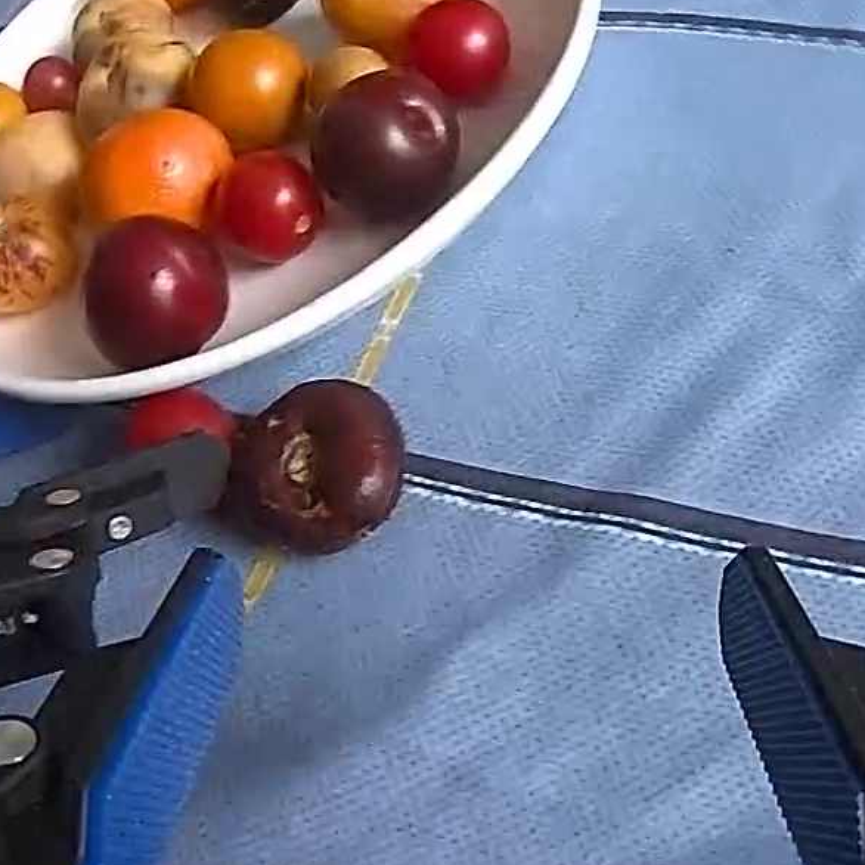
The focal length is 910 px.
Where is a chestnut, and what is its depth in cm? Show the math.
Position in the image: (319, 462)
Endpoints: (300, 554), (330, 378)
Apparent size = sqrt((330 - 300)^2 + (554 - 378)^2) = 179 px
Physical size: about 4.2 cm
Distance = focal length * physical size / apparent size = 910 * 4.2 / 179 = 21.4 cm
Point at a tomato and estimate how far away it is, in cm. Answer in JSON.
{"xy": [179, 418], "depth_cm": 21.2}
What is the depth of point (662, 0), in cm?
28.9
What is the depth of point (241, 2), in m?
0.315
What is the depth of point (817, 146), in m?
0.239
